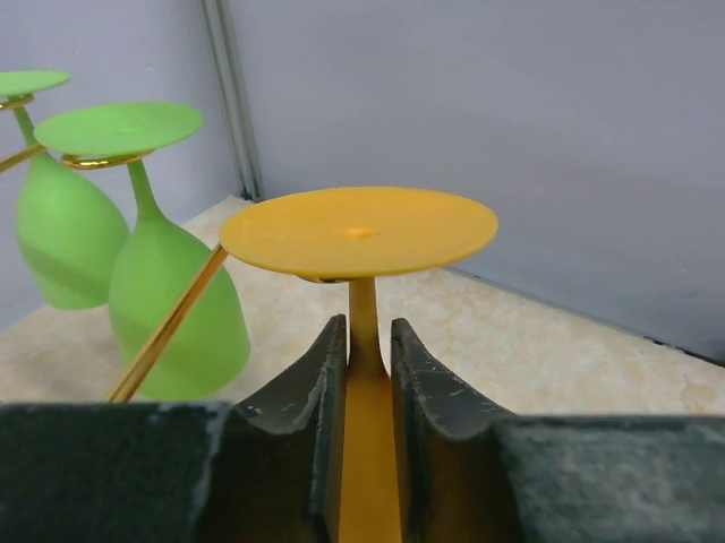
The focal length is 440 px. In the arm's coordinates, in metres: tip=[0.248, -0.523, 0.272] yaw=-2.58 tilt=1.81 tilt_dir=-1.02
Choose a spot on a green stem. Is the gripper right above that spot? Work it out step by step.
Green stem: at (147, 208)
Going straight down, the gripper lands at: (371, 329)
Gap right in the image ≈ -0.128 m
Gap up in the image ≈ 0.111 m
Image right, in the arm's axes = (cos(yaw), sin(yaw)) = (cos(-2.58), sin(-2.58)) = (-0.846, -0.533)
Image up, in the arm's axes = (-sin(yaw), cos(yaw)) = (0.533, -0.846)
Move = gap right × image right + gap up × image up = -0.128 × (-0.846, -0.533) + 0.111 × (0.533, -0.846) = (0.167, -0.026) m
Target = tip + move = (0.248, -0.523) + (0.167, -0.026) = (0.415, -0.549) m
Distance to move = √(0.167² + (-0.026)²) = 0.169 m
Lined up (within 0.02 m)? 0.169 ≥ 0.02, so no
